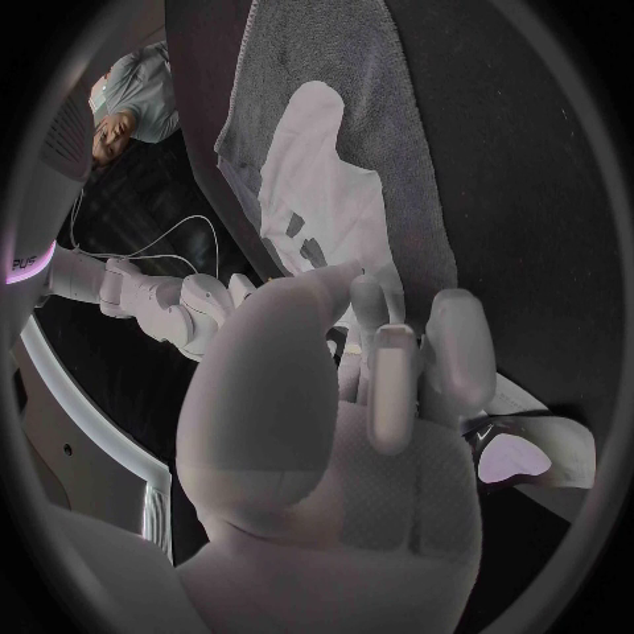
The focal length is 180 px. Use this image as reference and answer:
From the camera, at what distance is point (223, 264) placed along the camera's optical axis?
1.054 meters

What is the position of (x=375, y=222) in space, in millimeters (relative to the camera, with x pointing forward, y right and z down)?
(104, 36, -49)

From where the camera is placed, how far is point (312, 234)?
171 millimetres

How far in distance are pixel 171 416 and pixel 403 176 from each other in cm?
168.9

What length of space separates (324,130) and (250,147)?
100 mm

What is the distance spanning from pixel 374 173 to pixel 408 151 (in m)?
0.024

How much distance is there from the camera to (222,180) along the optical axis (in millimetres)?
293

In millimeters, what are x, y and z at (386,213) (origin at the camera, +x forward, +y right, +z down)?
(94, 39, -50)

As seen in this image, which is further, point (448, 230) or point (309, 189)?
point (309, 189)

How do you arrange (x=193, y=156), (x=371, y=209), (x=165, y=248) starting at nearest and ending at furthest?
(x=371, y=209)
(x=193, y=156)
(x=165, y=248)

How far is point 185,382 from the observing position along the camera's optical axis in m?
1.082

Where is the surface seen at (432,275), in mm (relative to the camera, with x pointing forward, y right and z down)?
(94, 68, -21)

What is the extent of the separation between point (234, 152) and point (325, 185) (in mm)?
123

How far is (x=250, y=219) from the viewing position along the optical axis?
27.7 centimetres

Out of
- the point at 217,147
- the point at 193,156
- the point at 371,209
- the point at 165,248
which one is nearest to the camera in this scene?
the point at 371,209

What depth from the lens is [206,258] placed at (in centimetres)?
98.5

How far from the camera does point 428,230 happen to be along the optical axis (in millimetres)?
80

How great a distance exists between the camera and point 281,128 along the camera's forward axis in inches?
4.01

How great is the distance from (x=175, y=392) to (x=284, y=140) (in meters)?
1.519

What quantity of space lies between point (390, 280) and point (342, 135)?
0.279 feet

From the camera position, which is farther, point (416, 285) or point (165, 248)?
point (165, 248)

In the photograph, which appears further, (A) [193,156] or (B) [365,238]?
(A) [193,156]

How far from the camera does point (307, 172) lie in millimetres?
118
